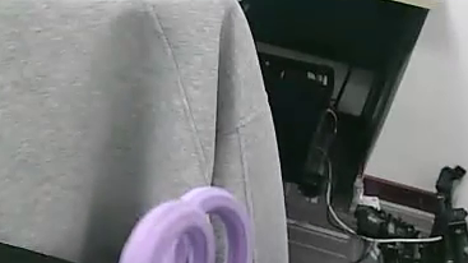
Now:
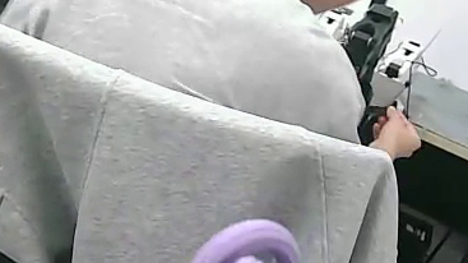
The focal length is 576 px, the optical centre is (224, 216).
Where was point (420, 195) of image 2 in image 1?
[314, 39]
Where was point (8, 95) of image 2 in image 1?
out of view
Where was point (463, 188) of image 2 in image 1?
[353, 21]
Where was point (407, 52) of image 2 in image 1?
out of view
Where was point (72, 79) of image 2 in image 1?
out of view
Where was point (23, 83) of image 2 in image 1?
out of view
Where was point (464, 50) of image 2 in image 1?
out of view
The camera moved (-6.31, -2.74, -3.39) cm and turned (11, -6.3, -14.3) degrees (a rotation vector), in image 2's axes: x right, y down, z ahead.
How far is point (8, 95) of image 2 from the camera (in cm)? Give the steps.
Match in image 1: out of view, so can't triangulate
Estimated depth ≈ 55.1 cm
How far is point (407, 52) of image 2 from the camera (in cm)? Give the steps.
Match in image 1: out of view, so can't triangulate
Estimated depth ≈ 179.8 cm
